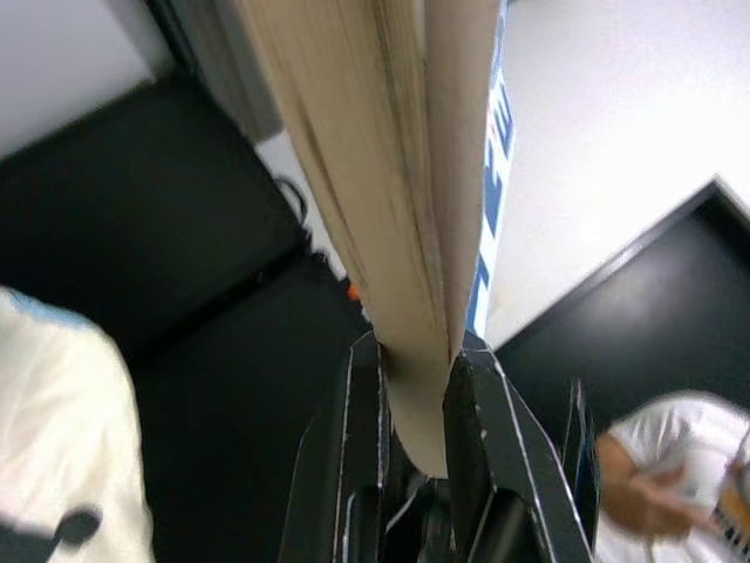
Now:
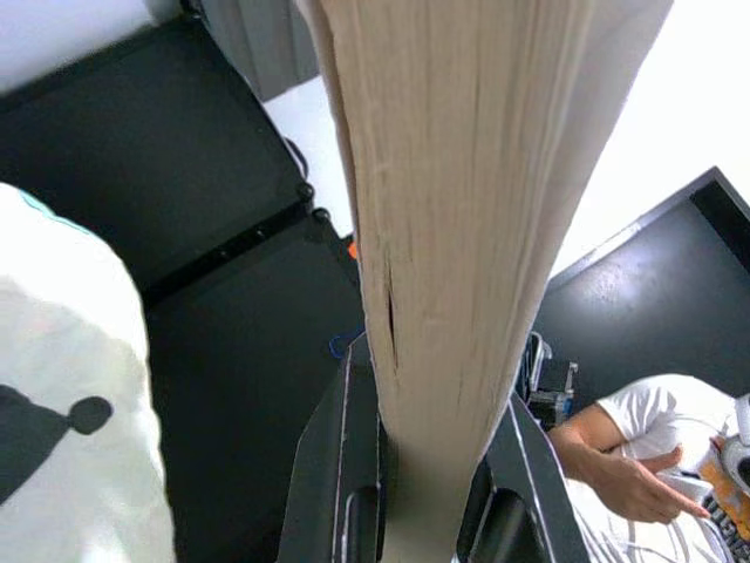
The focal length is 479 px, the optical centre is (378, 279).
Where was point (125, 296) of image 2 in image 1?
[118, 385]
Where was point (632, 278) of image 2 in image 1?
[638, 296]
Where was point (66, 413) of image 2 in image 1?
[52, 534]
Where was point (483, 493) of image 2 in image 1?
on the gripper
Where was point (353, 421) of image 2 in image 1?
on the gripper
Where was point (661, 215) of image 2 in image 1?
[662, 231]
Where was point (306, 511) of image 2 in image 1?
on the gripper
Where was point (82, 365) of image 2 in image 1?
[70, 474]
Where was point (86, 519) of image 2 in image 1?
out of view
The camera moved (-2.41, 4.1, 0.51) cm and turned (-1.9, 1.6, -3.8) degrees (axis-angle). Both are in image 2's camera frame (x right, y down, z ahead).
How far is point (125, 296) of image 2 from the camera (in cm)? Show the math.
Same point in image 1: (118, 385)
Lens distortion: small
Without the rotation = (118, 385) rotated by (1.9, -1.6, 3.8) degrees = (96, 352)
Parallax in y = 352 - 296 = 56 px
Pixels from centre = 352 - 279 = 73 px
Depth = (focal length * move down - pixels from centre * move ahead) / parallax = (479 * 4.1 - 73 * 0.51) / 56 = (1963.9 - 37.23) / 56 = 1926.67 / 56 = 34.4 cm
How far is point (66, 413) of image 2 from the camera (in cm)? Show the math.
Same point in image 1: (52, 534)
Lens distortion: small
Without the rotation = (52, 534) rotated by (1.9, -1.6, 3.8) degrees = (22, 496)
Parallax in y = 496 - 413 = 83 px
Pixels from centre = 496 - 279 = 217 px
Depth = (focal length * move down - pixels from centre * move ahead) / parallax = (479 * 4.1 - 217 * 0.51) / 83 = (1963.9 - 110.67) / 83 = 1853.23 / 83 = 22.3 cm
